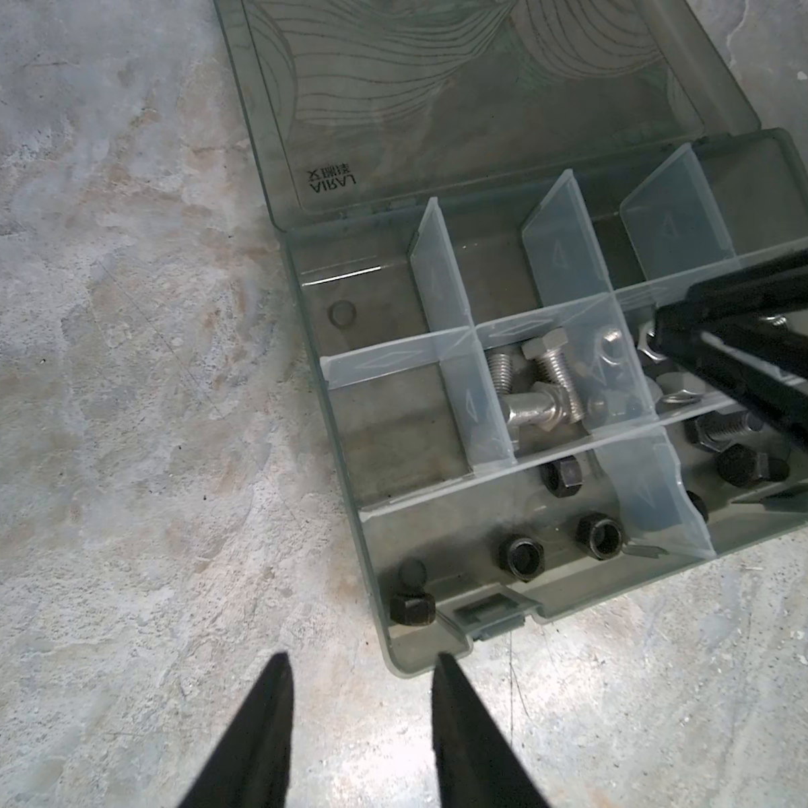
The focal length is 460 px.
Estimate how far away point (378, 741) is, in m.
0.231
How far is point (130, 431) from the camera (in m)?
0.243
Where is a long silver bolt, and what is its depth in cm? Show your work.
Pixel: (543, 349)
Endpoints: (541, 337), (580, 420)
Apparent size = √((580 − 541)² + (420 − 337)²) = 92 px
True size ≈ 5.2 cm
Distance from the camera = focal length × true size / apparent size = 460 × 5.2 / 92 = 26.0 cm
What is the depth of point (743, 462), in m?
0.257
